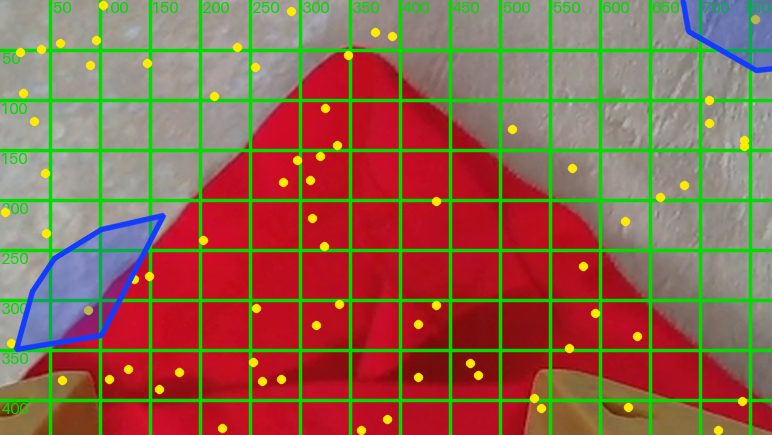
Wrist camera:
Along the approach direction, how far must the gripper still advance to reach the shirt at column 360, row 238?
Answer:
Estimated 6.3 cm.
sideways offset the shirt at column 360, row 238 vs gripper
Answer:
I'd say 1.0 cm right.
